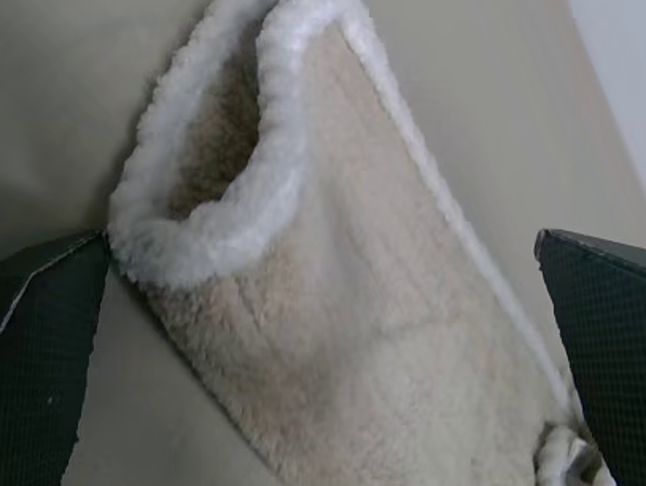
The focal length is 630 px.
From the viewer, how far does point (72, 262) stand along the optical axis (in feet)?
0.267

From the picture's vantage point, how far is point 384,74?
16.8 centimetres

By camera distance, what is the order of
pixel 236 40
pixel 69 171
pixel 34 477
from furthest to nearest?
pixel 236 40 → pixel 69 171 → pixel 34 477

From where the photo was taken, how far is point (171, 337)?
9.9cm

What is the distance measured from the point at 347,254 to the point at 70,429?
70 mm

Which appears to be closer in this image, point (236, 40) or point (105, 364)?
point (105, 364)

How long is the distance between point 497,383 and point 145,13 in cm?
15.3

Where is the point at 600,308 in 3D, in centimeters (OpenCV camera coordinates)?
(3.7, 0.9, 8.7)

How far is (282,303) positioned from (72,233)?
3.8cm

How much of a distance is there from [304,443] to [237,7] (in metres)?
0.086

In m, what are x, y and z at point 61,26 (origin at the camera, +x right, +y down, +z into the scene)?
(-0.041, -0.034, 0.094)

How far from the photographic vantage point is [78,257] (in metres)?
0.083

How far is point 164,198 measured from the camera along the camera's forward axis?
98mm

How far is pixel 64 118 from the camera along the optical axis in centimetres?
9.2

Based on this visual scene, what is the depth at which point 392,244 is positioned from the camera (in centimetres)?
16.0

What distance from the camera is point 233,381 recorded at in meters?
0.106

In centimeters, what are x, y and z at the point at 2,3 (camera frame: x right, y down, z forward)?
(-4.7, -3.5, 8.6)

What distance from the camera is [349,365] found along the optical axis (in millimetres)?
128

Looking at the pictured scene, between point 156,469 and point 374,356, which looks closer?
point 156,469

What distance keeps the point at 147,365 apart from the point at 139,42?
5.5 centimetres

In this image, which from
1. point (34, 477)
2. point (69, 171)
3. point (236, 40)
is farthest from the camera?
point (236, 40)

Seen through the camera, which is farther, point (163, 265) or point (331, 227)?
point (331, 227)
